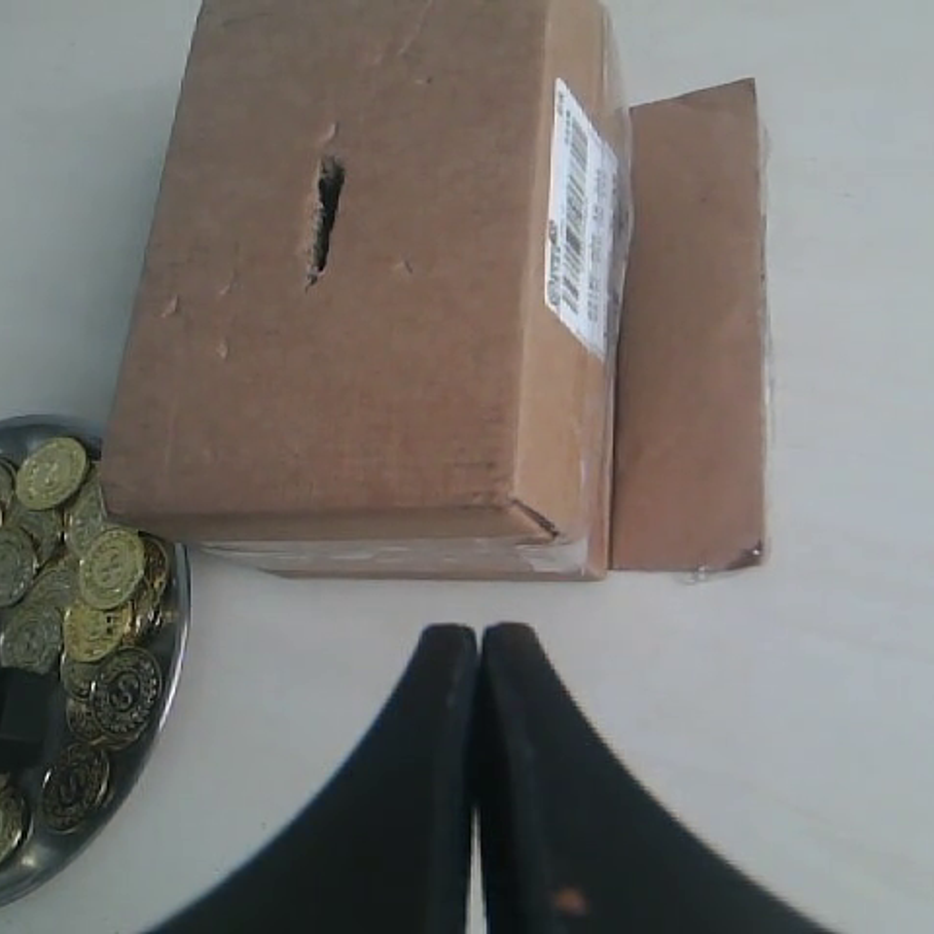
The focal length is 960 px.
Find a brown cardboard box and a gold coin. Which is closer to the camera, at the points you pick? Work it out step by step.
Brown cardboard box: at (357, 390), depth ≈ 26.3 cm
Gold coin: at (51, 475), depth ≈ 41.6 cm
Compare the depths: 26.3 < 41.6
Answer: brown cardboard box
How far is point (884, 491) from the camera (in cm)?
30.7
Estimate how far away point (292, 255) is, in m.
0.289
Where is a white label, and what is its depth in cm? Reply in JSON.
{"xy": [582, 160], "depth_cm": 29.7}
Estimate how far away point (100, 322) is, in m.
0.457
